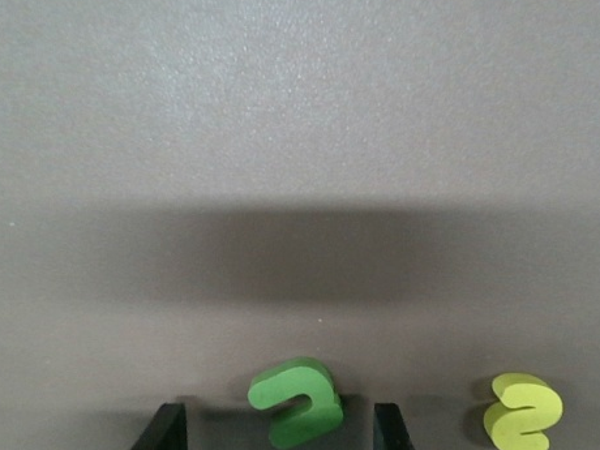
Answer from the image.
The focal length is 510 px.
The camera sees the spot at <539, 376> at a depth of 0.156 m.
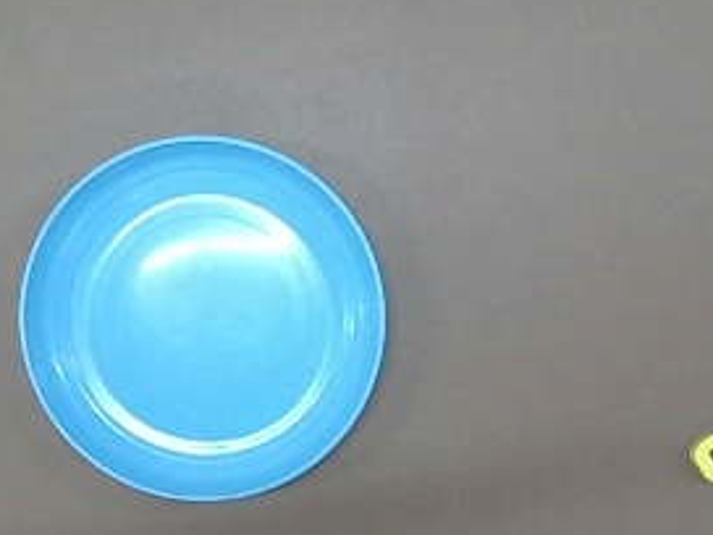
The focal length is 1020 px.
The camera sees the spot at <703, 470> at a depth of 0.580 m.
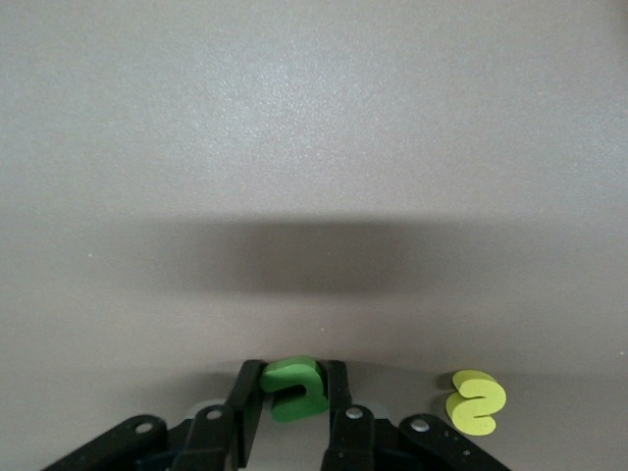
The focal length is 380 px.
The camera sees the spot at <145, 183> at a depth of 0.144 m.
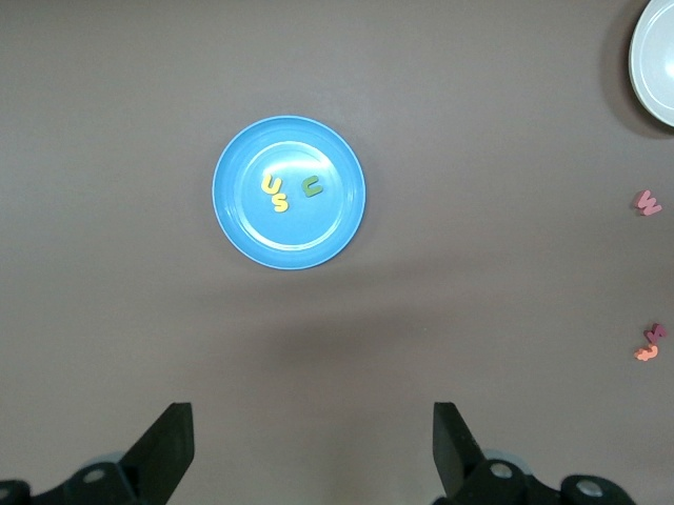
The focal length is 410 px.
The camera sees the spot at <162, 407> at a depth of 0.594 m.
